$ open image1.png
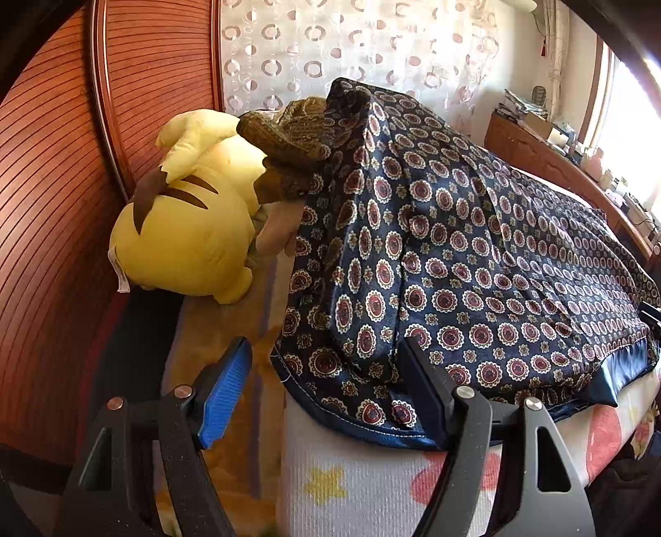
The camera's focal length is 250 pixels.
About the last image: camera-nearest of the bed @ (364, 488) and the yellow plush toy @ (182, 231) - the bed
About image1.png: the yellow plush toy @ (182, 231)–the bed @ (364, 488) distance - 34 centimeters
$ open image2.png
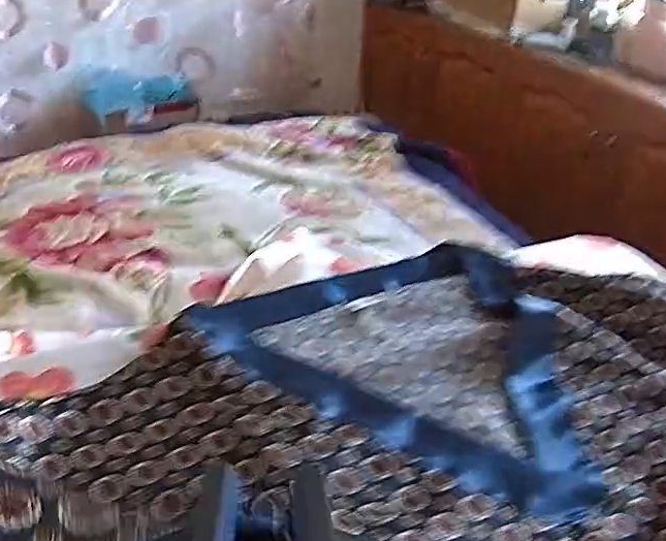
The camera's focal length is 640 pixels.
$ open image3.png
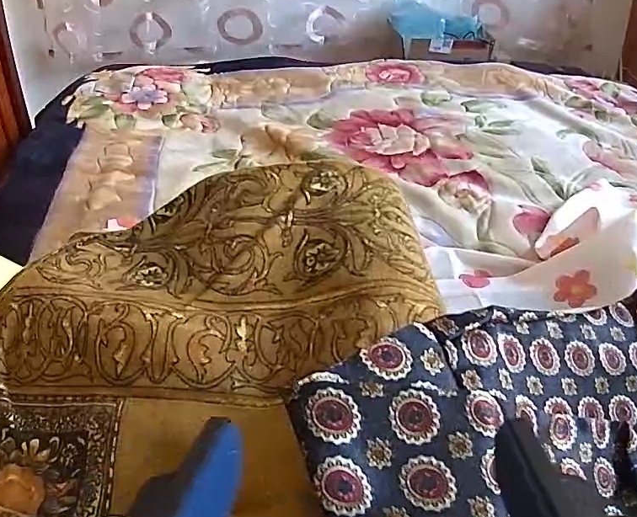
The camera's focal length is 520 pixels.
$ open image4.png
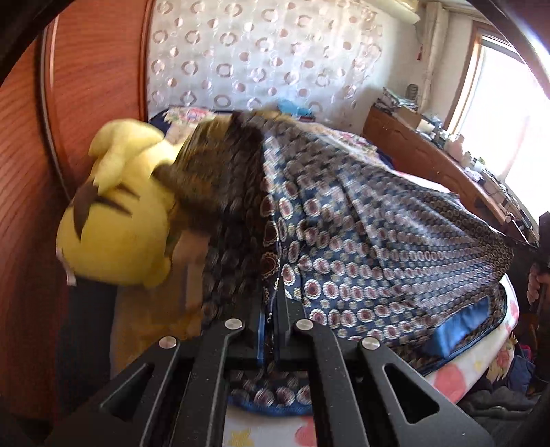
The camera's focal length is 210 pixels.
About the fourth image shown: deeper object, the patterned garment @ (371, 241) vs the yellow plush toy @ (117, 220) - the yellow plush toy
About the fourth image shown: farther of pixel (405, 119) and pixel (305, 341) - pixel (405, 119)
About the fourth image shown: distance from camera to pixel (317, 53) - 139 centimeters
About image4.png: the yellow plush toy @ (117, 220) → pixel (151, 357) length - 32 centimeters
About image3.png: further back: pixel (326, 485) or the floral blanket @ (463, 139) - the floral blanket @ (463, 139)
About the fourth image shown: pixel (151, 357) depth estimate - 5 centimeters
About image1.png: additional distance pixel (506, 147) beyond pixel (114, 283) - 101 centimeters
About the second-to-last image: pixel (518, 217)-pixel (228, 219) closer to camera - pixel (228, 219)
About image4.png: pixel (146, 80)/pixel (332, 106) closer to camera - pixel (146, 80)
